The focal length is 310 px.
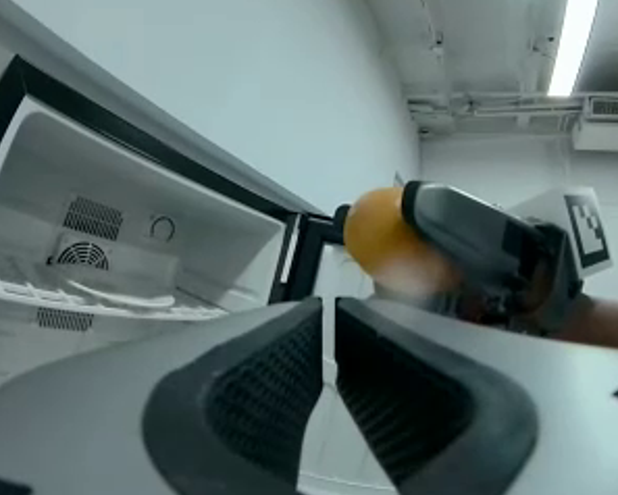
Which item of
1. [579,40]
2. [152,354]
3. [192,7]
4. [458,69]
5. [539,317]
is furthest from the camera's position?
[458,69]

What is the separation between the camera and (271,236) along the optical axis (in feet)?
1.621

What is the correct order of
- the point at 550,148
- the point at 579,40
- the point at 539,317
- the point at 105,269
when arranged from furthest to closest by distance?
the point at 550,148
the point at 579,40
the point at 105,269
the point at 539,317

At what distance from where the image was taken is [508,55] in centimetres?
222.7

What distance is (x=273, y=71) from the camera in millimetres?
1276

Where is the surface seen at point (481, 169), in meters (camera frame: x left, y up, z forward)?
(-2.057, 0.829, 3.349)

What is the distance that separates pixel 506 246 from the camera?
6.13 inches

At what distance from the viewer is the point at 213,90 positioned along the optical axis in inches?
40.98

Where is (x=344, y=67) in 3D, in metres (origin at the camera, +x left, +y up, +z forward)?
(-0.228, 1.161, 1.801)

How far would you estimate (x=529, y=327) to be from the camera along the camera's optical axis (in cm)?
17.6

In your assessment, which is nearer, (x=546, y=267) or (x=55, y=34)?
(x=546, y=267)

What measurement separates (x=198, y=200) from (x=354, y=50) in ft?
6.695

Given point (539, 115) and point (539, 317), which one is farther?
point (539, 115)

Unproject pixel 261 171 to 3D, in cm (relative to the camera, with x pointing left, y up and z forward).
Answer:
(21.5, 32.8, 136.1)

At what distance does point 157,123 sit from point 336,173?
47.07 inches

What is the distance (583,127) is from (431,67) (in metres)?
1.813

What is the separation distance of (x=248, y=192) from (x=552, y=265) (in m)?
0.350

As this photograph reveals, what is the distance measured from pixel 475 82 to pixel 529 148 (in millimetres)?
1159

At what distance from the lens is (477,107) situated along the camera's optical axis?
113.67 inches

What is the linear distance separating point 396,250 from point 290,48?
151.3 centimetres

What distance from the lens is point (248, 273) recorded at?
505 millimetres

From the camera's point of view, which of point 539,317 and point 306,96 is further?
point 306,96

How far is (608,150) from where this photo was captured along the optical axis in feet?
8.585
